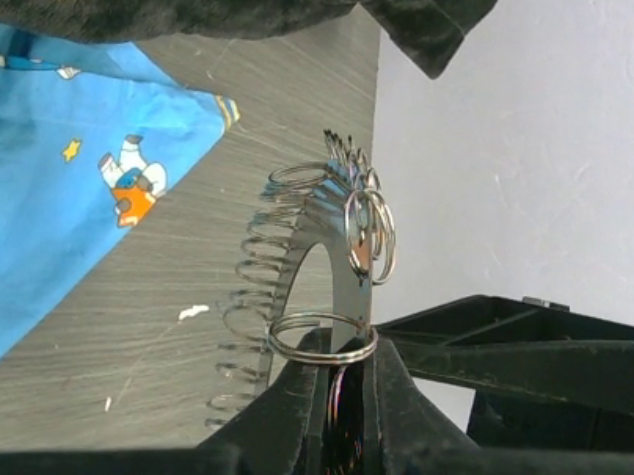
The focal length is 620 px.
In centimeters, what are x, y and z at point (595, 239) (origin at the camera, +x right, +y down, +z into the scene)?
(29.2, 0.1, 62.9)

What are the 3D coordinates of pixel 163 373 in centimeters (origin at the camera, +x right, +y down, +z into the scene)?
(-10.3, 9.2, 41.4)

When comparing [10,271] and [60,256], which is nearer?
[10,271]

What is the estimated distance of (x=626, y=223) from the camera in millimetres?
616

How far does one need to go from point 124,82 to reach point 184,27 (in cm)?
7.1

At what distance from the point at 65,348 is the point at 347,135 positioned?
0.381 meters

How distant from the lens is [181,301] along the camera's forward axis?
1.407ft

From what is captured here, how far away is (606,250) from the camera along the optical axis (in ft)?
2.044

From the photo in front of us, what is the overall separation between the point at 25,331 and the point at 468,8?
0.379 meters

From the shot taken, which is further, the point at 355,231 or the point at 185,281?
the point at 185,281

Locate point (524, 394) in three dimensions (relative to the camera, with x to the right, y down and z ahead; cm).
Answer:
(5.8, 4.3, 16.5)

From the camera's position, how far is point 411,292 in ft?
2.366

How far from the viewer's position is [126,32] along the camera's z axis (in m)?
0.254

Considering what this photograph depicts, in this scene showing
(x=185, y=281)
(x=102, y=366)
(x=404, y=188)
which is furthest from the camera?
(x=404, y=188)

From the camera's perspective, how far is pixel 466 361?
0.169 meters

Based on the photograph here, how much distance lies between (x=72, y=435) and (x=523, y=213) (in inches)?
19.82

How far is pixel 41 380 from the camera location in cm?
33.3

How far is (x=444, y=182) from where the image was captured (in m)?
0.711

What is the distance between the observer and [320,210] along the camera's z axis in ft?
0.523

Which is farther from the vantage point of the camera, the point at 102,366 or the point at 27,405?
the point at 102,366

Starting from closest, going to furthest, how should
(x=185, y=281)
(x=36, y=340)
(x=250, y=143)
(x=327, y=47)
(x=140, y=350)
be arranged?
1. (x=36, y=340)
2. (x=140, y=350)
3. (x=185, y=281)
4. (x=250, y=143)
5. (x=327, y=47)

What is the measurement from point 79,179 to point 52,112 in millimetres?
51

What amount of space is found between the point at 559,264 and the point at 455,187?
145 mm
